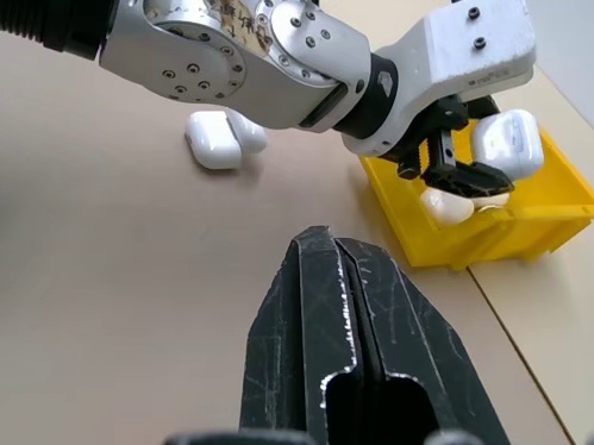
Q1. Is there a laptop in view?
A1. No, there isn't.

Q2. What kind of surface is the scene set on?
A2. The scene is set on a plain, smooth, beige surface.

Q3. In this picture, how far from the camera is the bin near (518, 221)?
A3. 32.4 cm.

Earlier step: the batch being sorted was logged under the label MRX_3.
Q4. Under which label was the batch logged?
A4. MRX_3

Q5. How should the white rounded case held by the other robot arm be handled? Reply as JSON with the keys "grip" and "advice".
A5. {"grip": "gentle but firm", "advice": "Hold it by its sides and lower it before letting go, as its smooth surface could slip."}

